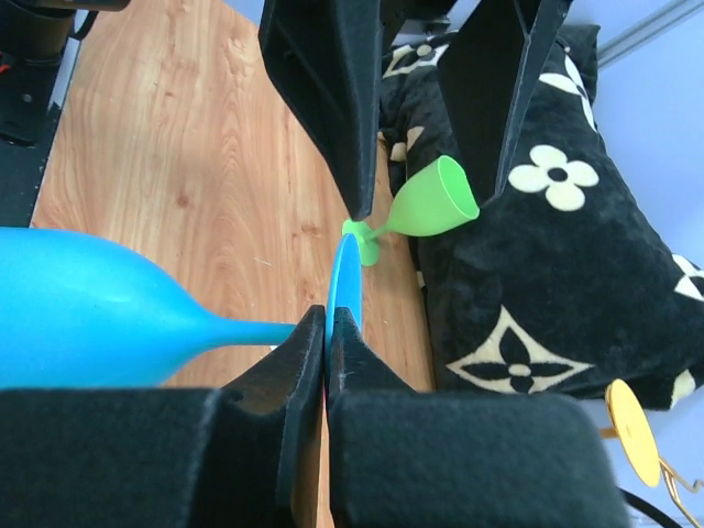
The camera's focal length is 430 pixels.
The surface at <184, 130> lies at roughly 45.9 centimeters from the camera.
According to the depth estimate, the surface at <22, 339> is 13.1 centimeters from the camera.
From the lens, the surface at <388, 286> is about 62.0 centimeters away.
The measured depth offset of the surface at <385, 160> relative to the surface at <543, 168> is 18.7 centimeters.
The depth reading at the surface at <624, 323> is 50.8 centimeters.
